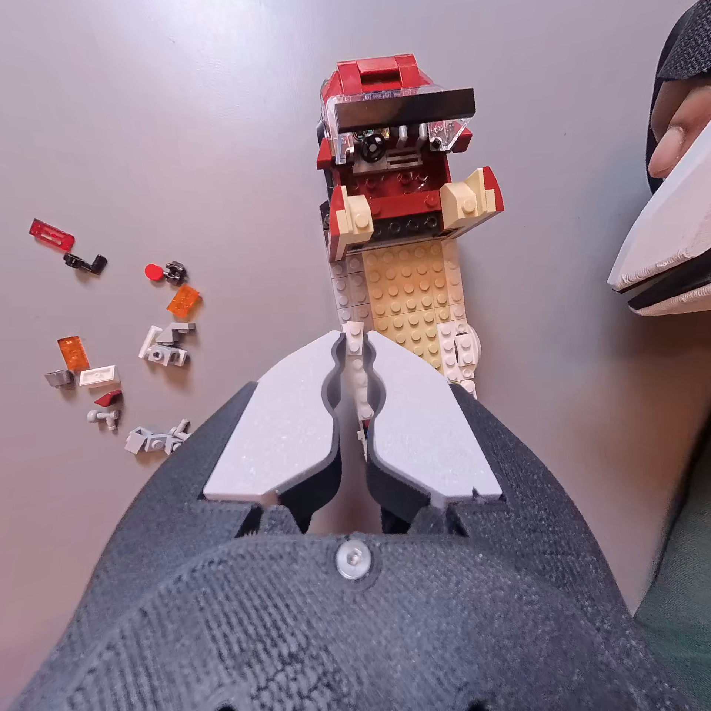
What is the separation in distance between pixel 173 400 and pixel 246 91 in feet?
0.536

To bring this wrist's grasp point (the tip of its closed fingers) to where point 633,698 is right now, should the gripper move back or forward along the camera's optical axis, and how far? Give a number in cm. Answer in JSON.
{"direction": "back", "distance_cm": 10.7}

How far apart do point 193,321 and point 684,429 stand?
1.038 ft

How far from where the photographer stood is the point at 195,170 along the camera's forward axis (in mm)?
150

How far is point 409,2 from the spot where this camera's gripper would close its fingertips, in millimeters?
173

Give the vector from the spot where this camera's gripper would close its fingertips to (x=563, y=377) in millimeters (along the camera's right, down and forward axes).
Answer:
(130, 23, 42)

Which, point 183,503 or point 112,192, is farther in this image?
point 112,192

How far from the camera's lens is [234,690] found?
0.123ft

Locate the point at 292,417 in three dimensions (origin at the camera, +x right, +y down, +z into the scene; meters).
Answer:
(-0.017, 0.017, 0.082)

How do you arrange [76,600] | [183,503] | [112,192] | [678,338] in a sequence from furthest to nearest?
[678,338] > [76,600] > [112,192] > [183,503]

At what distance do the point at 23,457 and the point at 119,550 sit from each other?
167mm

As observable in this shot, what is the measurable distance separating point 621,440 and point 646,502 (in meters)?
0.051

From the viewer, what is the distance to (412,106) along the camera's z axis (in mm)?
101

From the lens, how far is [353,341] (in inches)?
5.78

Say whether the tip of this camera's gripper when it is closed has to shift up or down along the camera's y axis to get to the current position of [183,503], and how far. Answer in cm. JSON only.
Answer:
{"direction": "down", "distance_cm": 4.0}

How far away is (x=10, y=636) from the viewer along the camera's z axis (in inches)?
6.54

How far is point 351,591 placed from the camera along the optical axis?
0.046 meters

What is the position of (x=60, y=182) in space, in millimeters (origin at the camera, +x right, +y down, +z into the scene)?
(-143, -84, 144)

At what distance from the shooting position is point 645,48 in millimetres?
168

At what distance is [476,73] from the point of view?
16.0 centimetres

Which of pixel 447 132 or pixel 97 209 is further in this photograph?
pixel 97 209

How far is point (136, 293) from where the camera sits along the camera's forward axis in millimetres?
154

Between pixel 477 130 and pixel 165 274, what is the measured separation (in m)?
0.182

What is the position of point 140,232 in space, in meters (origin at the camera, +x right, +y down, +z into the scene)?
(-0.109, -0.062, 0.151)

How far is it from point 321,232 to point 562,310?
0.493ft

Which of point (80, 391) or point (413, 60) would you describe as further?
point (80, 391)

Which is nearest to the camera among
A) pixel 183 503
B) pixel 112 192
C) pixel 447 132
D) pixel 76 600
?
pixel 183 503
